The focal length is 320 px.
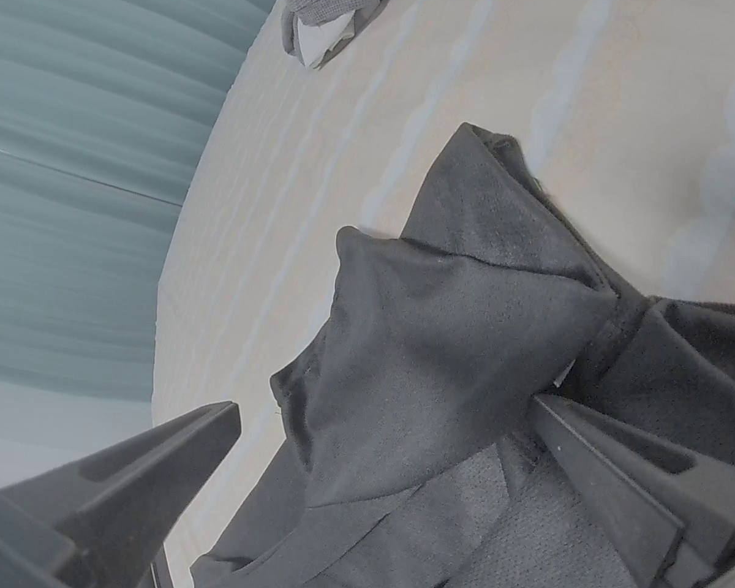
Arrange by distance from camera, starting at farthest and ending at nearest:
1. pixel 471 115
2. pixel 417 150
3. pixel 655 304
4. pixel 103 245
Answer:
pixel 103 245 → pixel 417 150 → pixel 471 115 → pixel 655 304

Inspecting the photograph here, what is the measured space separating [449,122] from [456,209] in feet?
0.20

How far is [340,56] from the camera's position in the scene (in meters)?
0.27

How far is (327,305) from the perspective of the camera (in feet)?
0.71

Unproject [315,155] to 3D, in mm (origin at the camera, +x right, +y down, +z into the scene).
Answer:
(-49, -125, 271)

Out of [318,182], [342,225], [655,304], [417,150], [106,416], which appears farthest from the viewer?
[106,416]

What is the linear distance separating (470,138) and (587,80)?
2.29 inches

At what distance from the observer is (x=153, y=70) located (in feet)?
3.17

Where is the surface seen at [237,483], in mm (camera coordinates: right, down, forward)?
(-133, 200, 298)

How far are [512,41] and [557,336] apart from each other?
149 mm

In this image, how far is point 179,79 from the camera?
3.415 feet

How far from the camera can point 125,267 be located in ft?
4.77

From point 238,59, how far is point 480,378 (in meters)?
1.55

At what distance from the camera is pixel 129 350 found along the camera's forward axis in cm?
177.5

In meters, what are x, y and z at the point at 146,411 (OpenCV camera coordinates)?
(-1.635, 0.921, 2.056)

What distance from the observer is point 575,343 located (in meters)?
0.09

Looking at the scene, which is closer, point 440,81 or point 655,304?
point 655,304

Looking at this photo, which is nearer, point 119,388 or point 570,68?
point 570,68

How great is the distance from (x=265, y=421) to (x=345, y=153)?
23.4 centimetres

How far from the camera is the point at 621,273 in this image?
89 millimetres

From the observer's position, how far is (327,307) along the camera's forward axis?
8.44 inches

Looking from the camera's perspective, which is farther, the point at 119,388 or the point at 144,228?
the point at 119,388

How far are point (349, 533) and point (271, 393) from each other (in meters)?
0.14
